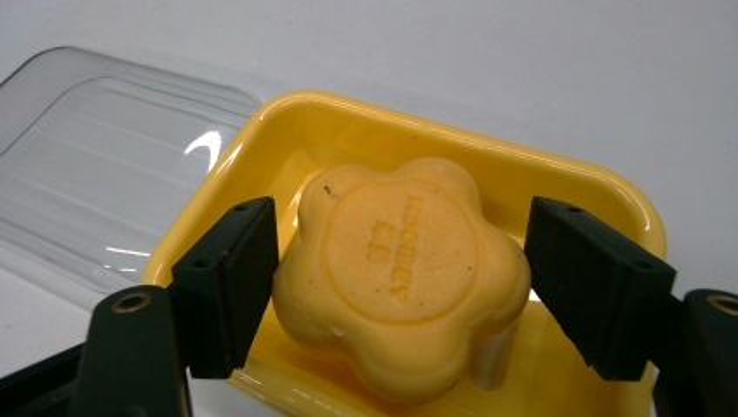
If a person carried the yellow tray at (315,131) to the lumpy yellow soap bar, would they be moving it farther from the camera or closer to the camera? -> closer
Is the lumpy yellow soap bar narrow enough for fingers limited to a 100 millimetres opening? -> yes
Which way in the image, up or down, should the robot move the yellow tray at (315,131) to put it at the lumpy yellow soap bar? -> down
